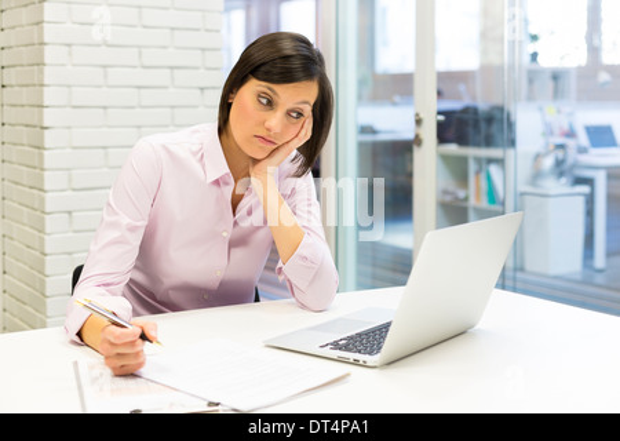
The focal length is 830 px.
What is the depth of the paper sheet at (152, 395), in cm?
114.0
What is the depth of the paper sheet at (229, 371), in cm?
123.9
